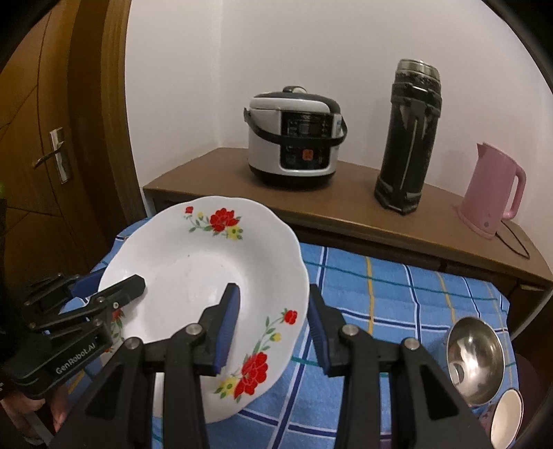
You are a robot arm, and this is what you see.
From where the camera stands, is the rice cooker at <293, 138> or the blue checked tablecloth at <397, 311> closer?
the blue checked tablecloth

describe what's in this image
A black gripper holds up a white floral plate over a table with a blue checked cloth, with a rice cooker, a tall dark flask and a pink jug on a wooden surface behind.

Seen from the camera, which is farther off, point <312, 411> or the wooden sideboard at <345, 204>?
the wooden sideboard at <345, 204>

Give an estimate of the distance between the wooden sideboard at <345, 204> and the blue checked tablecloth at <397, 311>. A rough figure will do. Write numbers in words.
two hundred thirty-two millimetres

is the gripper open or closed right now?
closed on something

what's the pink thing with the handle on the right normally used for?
boiling or pouring water

